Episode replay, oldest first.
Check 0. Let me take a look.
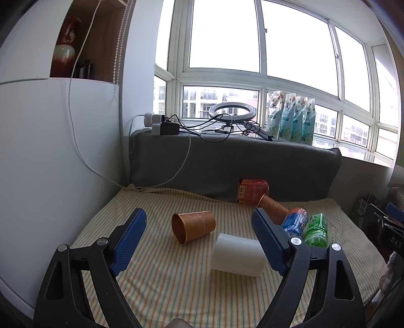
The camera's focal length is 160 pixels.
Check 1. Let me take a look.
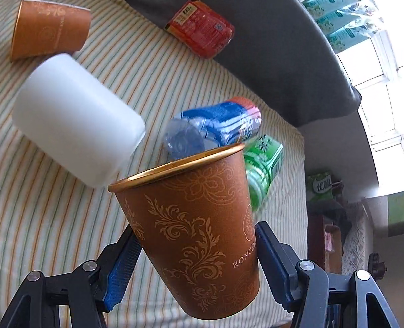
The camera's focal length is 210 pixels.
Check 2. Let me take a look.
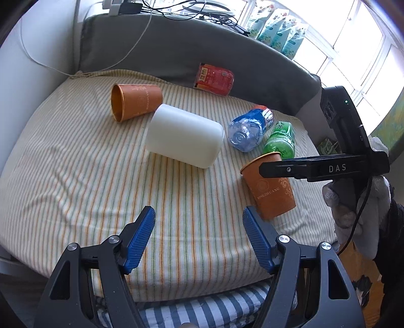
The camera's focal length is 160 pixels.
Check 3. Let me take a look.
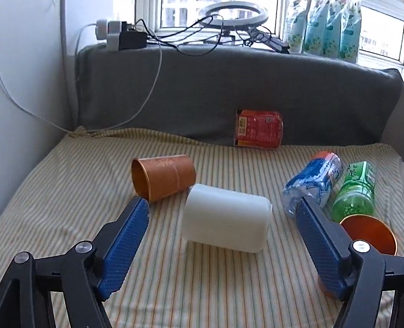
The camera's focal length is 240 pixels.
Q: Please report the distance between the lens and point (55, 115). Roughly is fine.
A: 506 mm
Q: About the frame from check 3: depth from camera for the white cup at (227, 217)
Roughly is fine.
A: 255 mm
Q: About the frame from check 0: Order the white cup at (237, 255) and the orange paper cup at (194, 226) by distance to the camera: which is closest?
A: the white cup
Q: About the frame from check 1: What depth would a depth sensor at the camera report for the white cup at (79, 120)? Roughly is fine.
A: 115 mm
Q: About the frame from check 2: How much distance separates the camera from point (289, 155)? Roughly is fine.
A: 253 mm
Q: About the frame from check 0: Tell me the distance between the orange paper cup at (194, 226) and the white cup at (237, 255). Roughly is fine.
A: 112 mm
